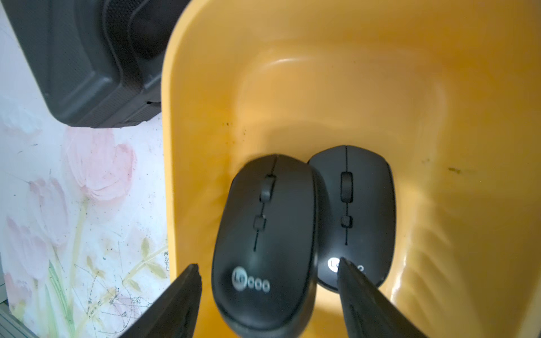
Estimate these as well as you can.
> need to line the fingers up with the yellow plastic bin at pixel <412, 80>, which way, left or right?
Right!
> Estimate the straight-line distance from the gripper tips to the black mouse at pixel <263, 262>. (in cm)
About 0.6 centimeters straight-line.
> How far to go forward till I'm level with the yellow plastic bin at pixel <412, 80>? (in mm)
61 millimeters from the fingertips.
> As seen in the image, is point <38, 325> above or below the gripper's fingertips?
Point <38, 325> appears below the gripper's fingertips in the image.
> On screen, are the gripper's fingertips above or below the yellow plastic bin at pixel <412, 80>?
In the frame, the gripper's fingertips are below the yellow plastic bin at pixel <412, 80>.
